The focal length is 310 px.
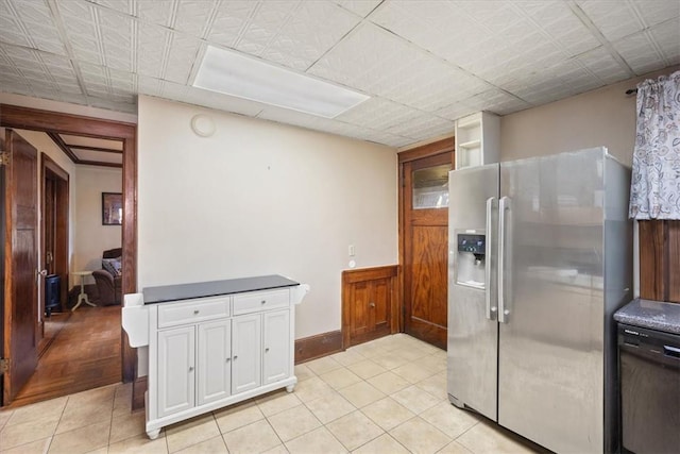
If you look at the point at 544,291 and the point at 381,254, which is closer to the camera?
the point at 544,291

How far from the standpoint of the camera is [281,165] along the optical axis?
3096mm

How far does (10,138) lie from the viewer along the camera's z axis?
242cm

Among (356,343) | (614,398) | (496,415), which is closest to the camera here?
(614,398)

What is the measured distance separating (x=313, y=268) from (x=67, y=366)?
2.54 metres

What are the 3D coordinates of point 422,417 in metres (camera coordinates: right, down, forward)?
(0.61, 1.42, 2.31)

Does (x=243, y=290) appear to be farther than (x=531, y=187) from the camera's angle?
Yes

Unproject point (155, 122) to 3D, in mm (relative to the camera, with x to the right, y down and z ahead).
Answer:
(-1469, -830, 2473)

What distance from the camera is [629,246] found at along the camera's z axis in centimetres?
210

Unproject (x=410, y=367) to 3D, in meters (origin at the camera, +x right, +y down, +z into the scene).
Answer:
(0.71, 1.40, 3.10)

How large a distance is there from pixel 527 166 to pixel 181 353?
264 centimetres

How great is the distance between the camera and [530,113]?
2711mm

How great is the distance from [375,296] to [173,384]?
2.34m

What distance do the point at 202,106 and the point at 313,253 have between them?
1.73 m

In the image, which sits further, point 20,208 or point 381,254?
point 381,254

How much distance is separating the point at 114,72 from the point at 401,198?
3.09 metres

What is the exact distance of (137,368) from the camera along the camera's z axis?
96.9 inches

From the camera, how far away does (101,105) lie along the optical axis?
2596 millimetres

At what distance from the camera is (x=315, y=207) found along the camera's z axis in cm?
335

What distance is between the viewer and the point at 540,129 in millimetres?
2654

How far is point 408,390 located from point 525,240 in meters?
1.60

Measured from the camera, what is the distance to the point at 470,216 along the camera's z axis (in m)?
2.33

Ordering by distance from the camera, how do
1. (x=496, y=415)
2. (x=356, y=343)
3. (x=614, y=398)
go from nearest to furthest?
(x=614, y=398)
(x=496, y=415)
(x=356, y=343)
